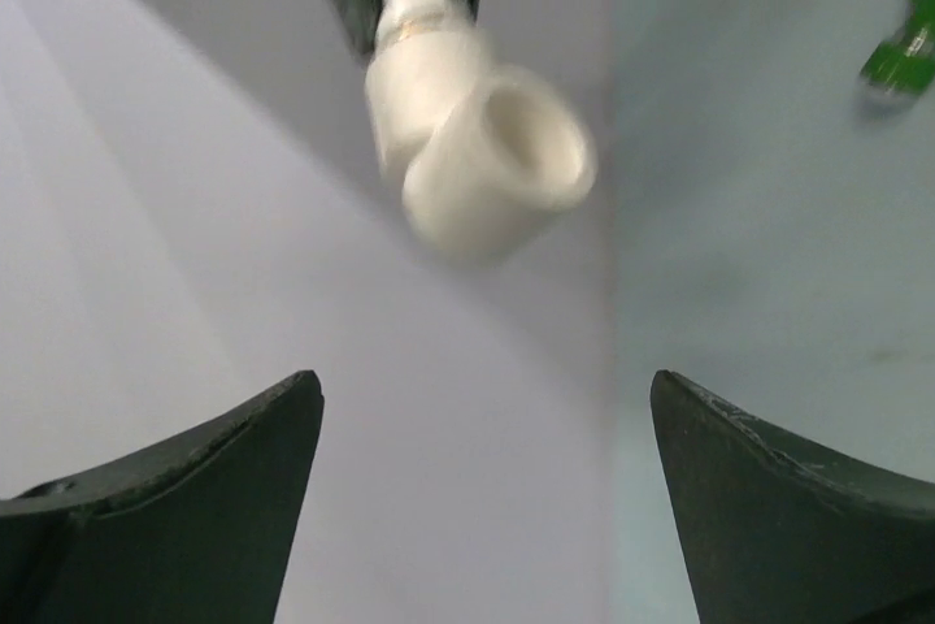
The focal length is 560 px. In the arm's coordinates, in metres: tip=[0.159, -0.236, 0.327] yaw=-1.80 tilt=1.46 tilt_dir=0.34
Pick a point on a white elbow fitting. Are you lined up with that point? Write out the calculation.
White elbow fitting: pixel (483, 142)
Going straight down, the gripper lands: right of the picture
Error right in the picture ~ 0.040 m, ignoring height (the point only appears left of the landing spot because of the viewpoint)
Error up in the picture ~ 0.049 m
Picture right, in the arm's axes = (cos(yaw), sin(yaw)) = (cos(-1.80), sin(-1.80)) = (-0.227, -0.974)
Picture up, in the arm's axes = (-sin(yaw), cos(yaw)) = (0.974, -0.227)
Move = error right * picture right + error up * picture up = 0.040 * (-0.227, -0.974) + 0.049 * (0.974, -0.227) = (0.039, -0.050) m
Goal = tip + move = (0.159, -0.236) + (0.039, -0.050) = (0.198, -0.286) m
Length of the move = sqrt(0.039**2 + (-0.050)**2) = 0.063 m
Lined up (within 0.02 m)? 0.063 >= 0.02, so no
